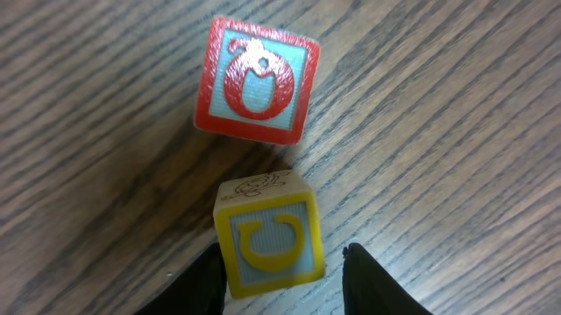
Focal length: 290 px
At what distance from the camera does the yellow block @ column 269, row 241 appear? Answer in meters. 0.083 meters
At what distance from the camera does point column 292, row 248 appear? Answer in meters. 0.084 meters
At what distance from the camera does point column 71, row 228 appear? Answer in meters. 0.104 meters
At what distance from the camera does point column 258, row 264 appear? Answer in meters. 0.083 meters
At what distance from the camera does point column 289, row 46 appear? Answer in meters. 0.076 meters
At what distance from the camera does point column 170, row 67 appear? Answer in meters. 0.100 meters
